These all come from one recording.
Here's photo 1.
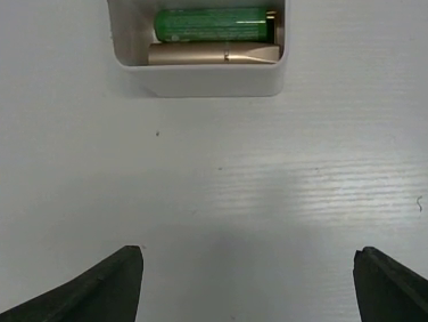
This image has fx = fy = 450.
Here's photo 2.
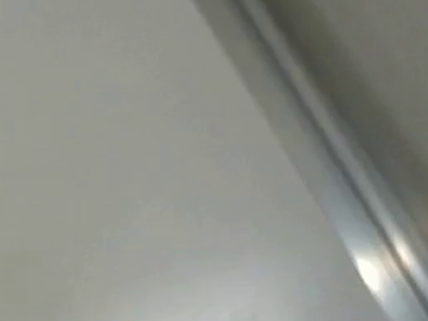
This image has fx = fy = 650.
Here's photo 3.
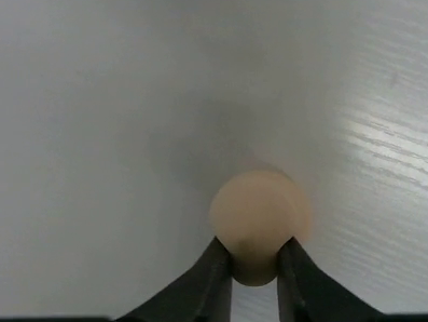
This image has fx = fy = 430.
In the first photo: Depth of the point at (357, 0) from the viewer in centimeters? 30.4 cm
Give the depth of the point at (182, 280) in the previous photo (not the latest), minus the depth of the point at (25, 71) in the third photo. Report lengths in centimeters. 18.1 cm
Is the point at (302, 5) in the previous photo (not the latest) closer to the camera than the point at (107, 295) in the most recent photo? no
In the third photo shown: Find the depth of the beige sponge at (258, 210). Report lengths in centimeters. 13.4 cm
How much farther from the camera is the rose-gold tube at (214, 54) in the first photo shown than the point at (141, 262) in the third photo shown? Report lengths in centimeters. 8.8 cm
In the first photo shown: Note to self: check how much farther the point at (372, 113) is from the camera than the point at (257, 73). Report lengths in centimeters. 4.7 cm
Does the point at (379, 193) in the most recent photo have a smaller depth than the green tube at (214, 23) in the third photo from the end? yes
